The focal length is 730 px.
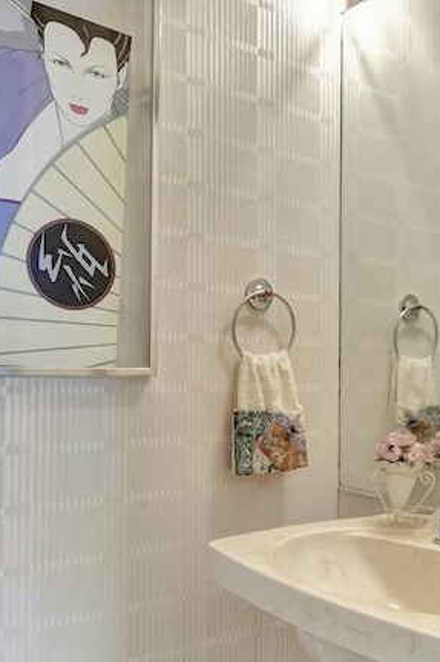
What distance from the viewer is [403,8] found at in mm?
1575

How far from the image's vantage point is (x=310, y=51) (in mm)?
1691

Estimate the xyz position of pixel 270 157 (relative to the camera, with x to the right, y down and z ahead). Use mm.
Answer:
(114, -383, 1605)

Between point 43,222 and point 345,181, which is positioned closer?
point 43,222

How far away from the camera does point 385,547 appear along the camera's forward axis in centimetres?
137

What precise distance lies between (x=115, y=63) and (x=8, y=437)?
2.34ft

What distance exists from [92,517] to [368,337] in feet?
2.35

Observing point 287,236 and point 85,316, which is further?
point 287,236

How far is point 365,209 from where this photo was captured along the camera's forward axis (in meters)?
1.67

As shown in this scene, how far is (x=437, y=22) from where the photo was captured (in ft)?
4.92

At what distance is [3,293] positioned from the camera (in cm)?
127

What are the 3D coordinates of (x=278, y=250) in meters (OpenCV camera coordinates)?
(0.13, -0.18, 1.62)

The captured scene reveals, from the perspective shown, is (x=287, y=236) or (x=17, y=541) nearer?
(x=17, y=541)

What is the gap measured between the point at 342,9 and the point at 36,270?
1008 millimetres

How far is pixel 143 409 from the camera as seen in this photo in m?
1.43

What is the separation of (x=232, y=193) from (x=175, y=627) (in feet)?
2.91

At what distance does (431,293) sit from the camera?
1504 mm

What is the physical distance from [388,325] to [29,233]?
780mm

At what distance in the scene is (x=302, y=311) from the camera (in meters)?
1.65

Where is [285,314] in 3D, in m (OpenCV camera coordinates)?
(0.15, -0.04, 1.63)

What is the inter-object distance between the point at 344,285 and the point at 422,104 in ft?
1.43
